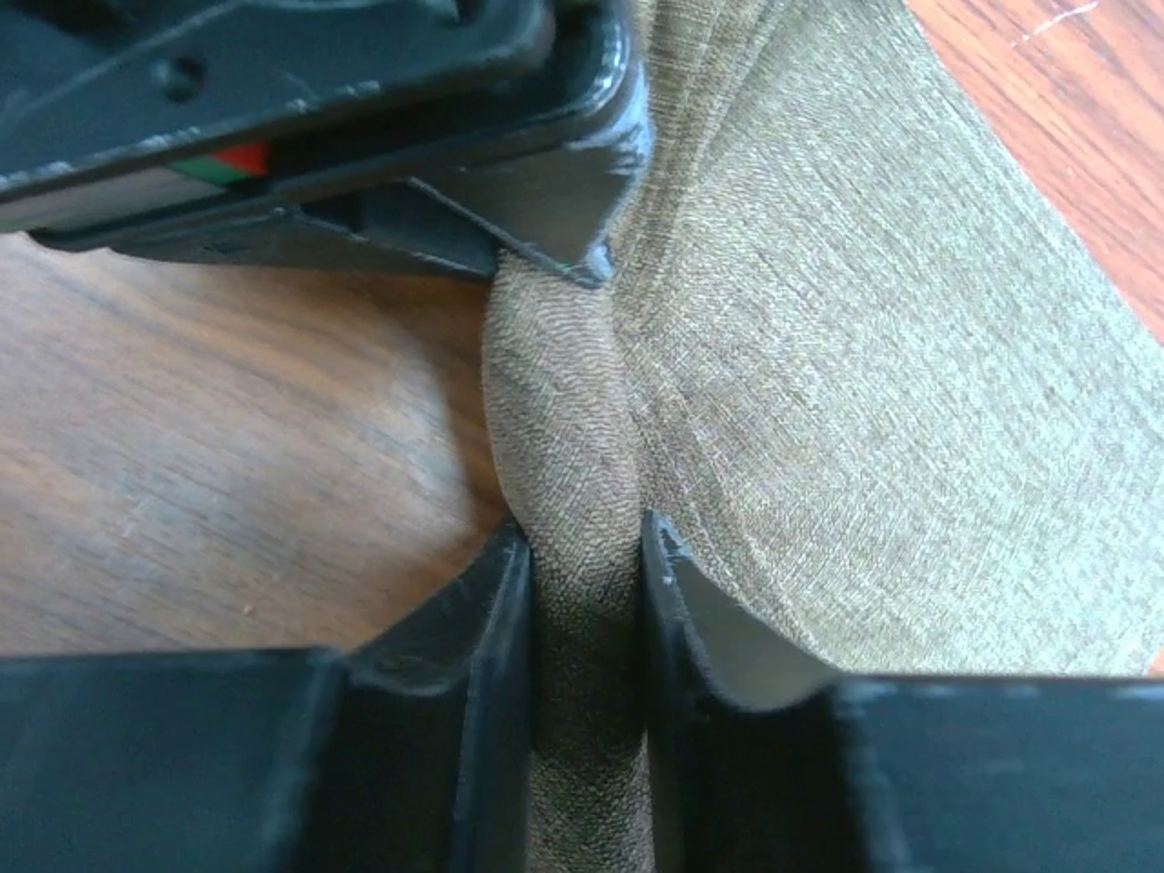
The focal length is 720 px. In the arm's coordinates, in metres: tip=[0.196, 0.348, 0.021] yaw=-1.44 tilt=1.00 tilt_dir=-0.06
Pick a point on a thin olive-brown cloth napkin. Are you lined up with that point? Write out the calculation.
Thin olive-brown cloth napkin: pixel (855, 355)
Where the gripper would land, going straight down: (589, 534)
Error right in the image ≈ 0.071 m
Error up in the image ≈ 0.044 m
Image right, in the arm's axes = (cos(yaw), sin(yaw)) = (cos(-1.44), sin(-1.44)) = (0.130, -0.991)
Image up, in the arm's axes = (-sin(yaw), cos(yaw)) = (0.991, 0.130)
Move = error right * image right + error up * image up = 0.071 * (0.130, -0.991) + 0.044 * (0.991, 0.130) = (0.053, -0.065) m
Goal = tip + move = (0.196, 0.348) + (0.053, -0.065) = (0.249, 0.283) m
Distance to move = sqrt(0.053^2 + (-0.065)^2) = 0.084 m
Lined up (within 0.02 m)? 0.084 >= 0.02, so no
